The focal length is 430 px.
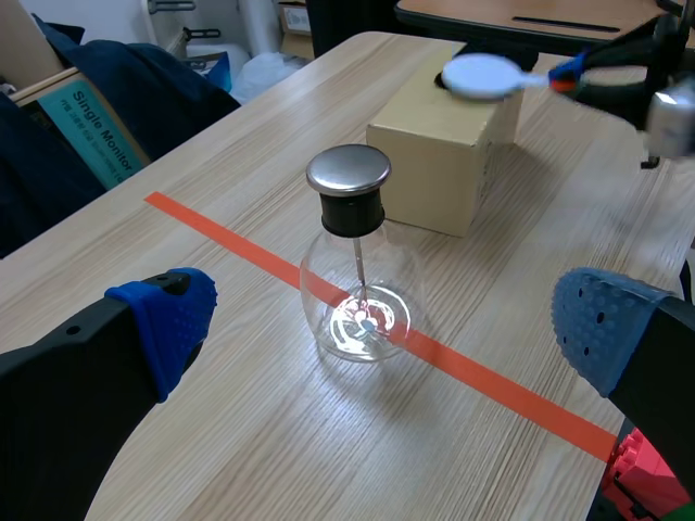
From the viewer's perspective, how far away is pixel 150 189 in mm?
532

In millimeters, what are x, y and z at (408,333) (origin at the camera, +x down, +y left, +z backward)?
(49, -44, -326)

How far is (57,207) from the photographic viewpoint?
535mm

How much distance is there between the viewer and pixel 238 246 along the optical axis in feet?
1.440

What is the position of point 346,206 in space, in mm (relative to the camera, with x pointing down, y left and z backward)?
(-36, 2, -246)

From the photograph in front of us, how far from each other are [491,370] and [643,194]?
10.08 inches

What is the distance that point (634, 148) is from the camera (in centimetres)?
46.4

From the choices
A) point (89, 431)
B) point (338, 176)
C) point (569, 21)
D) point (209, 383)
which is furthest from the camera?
point (569, 21)

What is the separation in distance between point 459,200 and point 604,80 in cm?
35.8

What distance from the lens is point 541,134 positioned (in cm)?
50.1

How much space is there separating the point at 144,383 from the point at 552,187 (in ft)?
1.463

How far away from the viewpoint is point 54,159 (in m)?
0.530

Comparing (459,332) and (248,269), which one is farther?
(248,269)

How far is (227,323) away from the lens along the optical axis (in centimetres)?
37.5

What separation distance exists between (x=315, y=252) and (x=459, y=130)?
0.158m

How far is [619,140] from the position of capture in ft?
1.562

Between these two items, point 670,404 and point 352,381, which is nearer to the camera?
point 670,404
